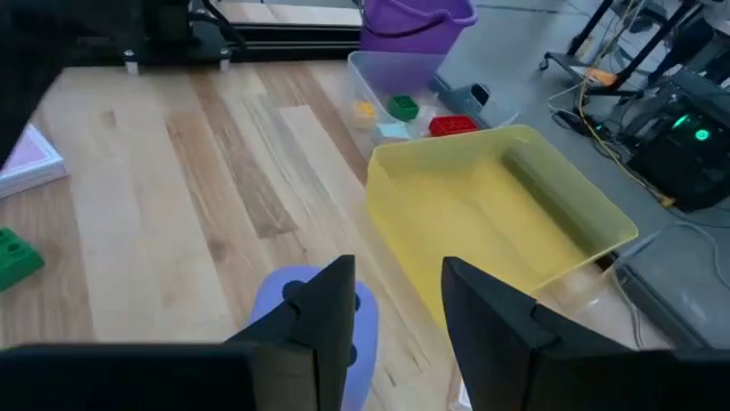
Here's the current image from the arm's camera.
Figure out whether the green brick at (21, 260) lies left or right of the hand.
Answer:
Left
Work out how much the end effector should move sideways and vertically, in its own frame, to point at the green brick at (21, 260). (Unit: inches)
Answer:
9.8 inches left; 2.7 inches down
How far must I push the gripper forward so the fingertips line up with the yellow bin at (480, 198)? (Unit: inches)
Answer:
About 13.5 inches
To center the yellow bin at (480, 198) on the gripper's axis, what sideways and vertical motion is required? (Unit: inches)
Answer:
5.2 inches right; 3.9 inches down
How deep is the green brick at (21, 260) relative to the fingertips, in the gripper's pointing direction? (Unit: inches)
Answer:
About 5.1 inches
